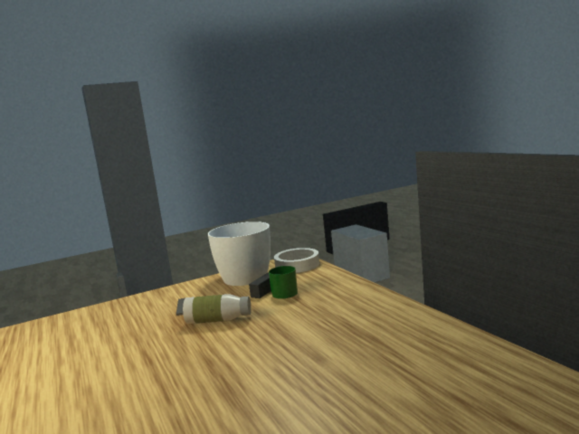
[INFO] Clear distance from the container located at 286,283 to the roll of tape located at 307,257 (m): 0.09
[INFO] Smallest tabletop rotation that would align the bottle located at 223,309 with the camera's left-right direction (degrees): 4
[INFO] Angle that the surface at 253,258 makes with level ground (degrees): 82
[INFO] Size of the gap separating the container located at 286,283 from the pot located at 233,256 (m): 0.06
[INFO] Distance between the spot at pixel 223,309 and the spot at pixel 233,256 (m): 0.17
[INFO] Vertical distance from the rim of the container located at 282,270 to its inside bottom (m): 0.04
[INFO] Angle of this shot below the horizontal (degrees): 12
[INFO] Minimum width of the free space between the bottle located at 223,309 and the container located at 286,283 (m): 0.07
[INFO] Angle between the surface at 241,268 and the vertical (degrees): 12
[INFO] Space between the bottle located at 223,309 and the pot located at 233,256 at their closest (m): 0.12
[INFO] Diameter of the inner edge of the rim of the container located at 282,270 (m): 0.05
